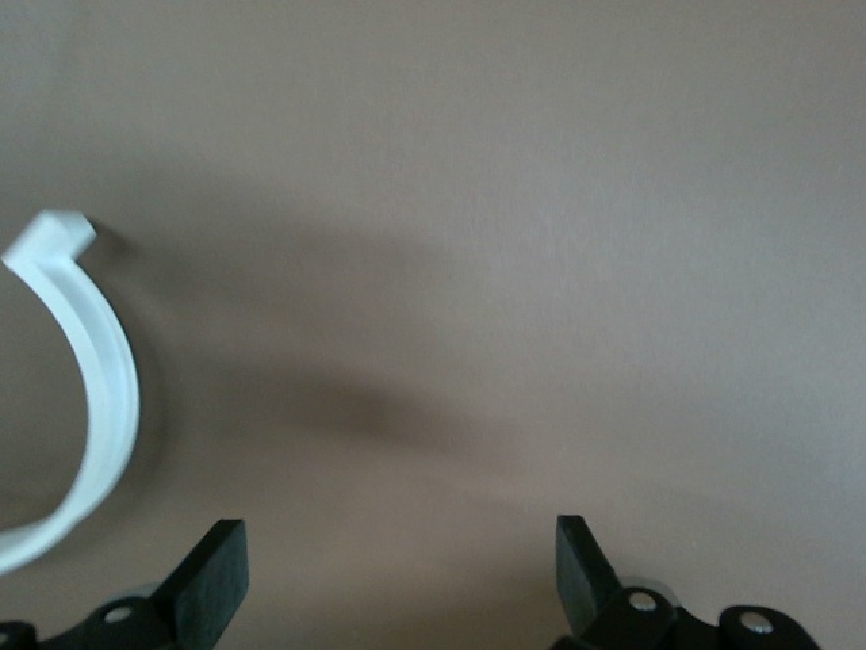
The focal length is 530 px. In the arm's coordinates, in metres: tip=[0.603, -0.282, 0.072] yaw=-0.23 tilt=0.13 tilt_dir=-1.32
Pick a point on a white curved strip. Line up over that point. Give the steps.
White curved strip: pixel (43, 253)
Going straight down, the gripper lands at: (404, 430)
Gap right in the image ≈ -0.135 m
Gap up in the image ≈ 0.085 m
Image right, in the arm's axes = (cos(yaw), sin(yaw)) = (cos(-0.23), sin(-0.23)) = (0.974, -0.228)
Image up, in the arm's axes = (-sin(yaw), cos(yaw)) = (0.228, 0.974)
Move = gap right * image right + gap up * image up = -0.135 * (0.974, -0.228) + 0.085 * (0.228, 0.974) = (-0.112, 0.114) m
Goal = tip + move = (0.603, -0.282) + (-0.112, 0.114) = (0.491, -0.168) m
Length of the move = sqrt((-0.112)^2 + 0.114^2) = 0.160 m
Lined up already (within 0.02 m)? 0.160 >= 0.02, so no
